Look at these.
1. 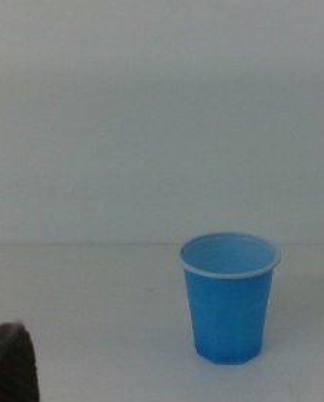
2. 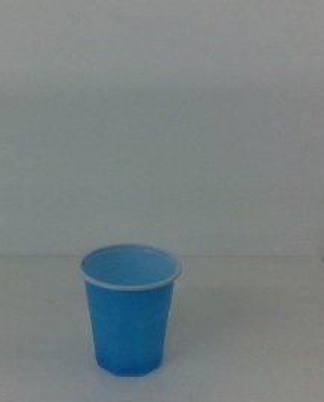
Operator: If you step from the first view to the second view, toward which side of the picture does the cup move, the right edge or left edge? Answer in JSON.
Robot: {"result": "left edge"}
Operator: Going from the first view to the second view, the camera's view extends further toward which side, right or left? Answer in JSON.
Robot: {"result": "right"}
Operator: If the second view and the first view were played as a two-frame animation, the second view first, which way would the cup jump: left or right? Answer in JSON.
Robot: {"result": "right"}
